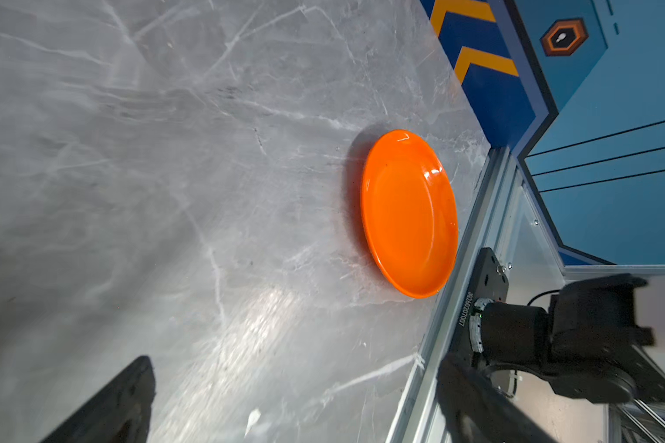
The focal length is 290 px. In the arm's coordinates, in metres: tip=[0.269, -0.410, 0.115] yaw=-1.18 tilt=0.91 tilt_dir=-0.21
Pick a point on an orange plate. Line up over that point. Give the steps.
Orange plate: pixel (408, 205)
Spot straight below the gripper: (203, 332)
Error right in the image ≈ 0.199 m
Error up in the image ≈ 0.097 m
Image right, in the arm's axes = (cos(yaw), sin(yaw)) = (cos(-1.18), sin(-1.18)) = (0.381, -0.925)
Image up, in the arm's axes = (-sin(yaw), cos(yaw)) = (0.925, 0.381)
Move = error right × image right + error up × image up = 0.199 × (0.381, -0.925) + 0.097 × (0.925, 0.381) = (0.166, -0.147) m
New position = tip + move = (0.269, -0.410) + (0.166, -0.147) = (0.435, -0.557) m
Distance to move = √(0.166² + (-0.147)²) = 0.222 m
Lined up before the move (within 0.02 m)? 0.222 ≥ 0.02, so no
